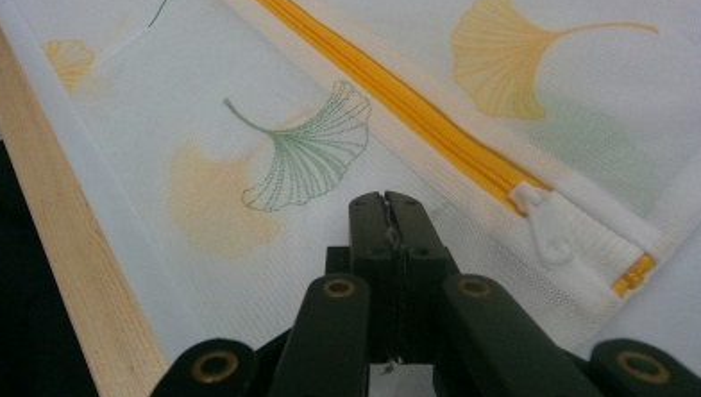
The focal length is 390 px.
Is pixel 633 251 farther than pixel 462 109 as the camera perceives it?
No

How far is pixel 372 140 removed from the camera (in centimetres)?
12.4

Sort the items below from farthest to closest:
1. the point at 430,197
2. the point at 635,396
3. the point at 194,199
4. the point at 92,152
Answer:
1. the point at 92,152
2. the point at 194,199
3. the point at 430,197
4. the point at 635,396

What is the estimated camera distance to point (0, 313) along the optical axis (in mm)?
152

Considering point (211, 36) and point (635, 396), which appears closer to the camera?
point (635, 396)

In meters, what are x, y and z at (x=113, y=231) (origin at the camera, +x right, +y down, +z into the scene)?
(-0.082, 0.012, 0.134)

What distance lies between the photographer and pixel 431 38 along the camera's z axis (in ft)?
0.450

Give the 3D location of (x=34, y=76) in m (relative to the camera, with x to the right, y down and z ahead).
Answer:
(-0.149, -0.058, 0.182)

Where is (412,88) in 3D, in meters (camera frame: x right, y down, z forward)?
(0.020, -0.037, 0.130)

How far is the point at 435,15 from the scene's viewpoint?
14.3 centimetres

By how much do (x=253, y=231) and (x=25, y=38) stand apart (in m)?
0.177

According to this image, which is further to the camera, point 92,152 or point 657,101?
point 92,152

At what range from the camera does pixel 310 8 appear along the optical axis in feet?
0.529

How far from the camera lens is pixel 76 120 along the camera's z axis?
16.2 cm

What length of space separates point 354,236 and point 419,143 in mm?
52

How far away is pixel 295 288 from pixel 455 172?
0.186ft

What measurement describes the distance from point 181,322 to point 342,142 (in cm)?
7.4

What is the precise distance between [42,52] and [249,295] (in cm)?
17.3

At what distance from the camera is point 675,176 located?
10.0cm

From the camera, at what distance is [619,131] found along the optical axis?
10.9 cm

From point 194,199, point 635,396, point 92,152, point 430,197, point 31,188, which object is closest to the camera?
point 635,396

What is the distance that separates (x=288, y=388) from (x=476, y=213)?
7.5 cm

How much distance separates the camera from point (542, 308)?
3.62 inches
